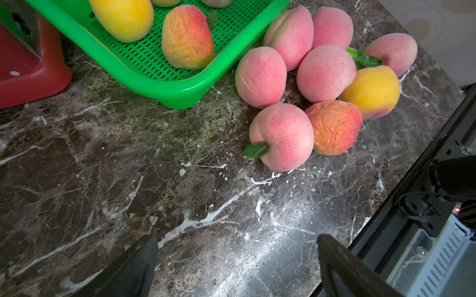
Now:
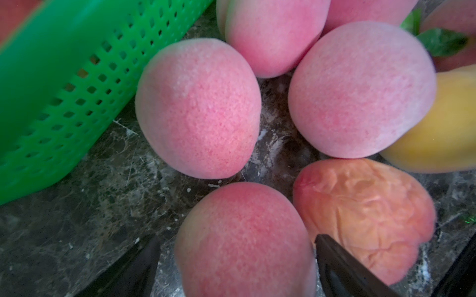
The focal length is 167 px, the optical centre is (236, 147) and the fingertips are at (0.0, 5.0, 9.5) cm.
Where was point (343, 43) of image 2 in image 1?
[318, 50]
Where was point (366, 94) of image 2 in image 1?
[327, 66]
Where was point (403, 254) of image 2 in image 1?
[347, 124]
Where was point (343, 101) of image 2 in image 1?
[319, 70]
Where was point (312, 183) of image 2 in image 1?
[309, 111]
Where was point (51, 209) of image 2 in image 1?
[182, 122]
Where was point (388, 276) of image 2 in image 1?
[343, 135]
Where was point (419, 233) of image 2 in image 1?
[353, 117]
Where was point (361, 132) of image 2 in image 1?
[328, 82]
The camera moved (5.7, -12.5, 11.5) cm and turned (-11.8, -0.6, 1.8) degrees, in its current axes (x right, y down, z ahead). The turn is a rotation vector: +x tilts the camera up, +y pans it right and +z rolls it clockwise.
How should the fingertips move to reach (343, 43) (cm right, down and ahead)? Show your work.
In image 1: (318, 50)
Lens distortion: small, but non-square pixels can throw off triangulation
Estimated depth: about 8.9 cm
Right of the camera: about 5.7 cm
Down from the camera: about -5.2 cm
Offset = (right, down, depth) - fingertips = (5.7, -5.2, 8.9) - (0.0, 5.0, 9.5) = (5.7, -10.2, -0.6) cm
Between the fingers? no
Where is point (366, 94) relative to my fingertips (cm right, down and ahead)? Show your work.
In image 1: (327, 66)
Lens distortion: small, but non-square pixels can throw off triangulation
Estimated depth: about 8.3 cm
Right of the camera = (x - centre x) * depth / focal length = (366 - 236) * 8.3 / 167 = 6.5 cm
Down from the camera = (y - centre y) * depth / focal length = (94 - 147) * 8.3 / 167 = -2.6 cm
Offset = (right, down, depth) - fingertips = (6.5, -2.6, 8.3) - (0.0, 5.0, 9.5) = (6.5, -7.6, -1.2) cm
Between the fingers? no
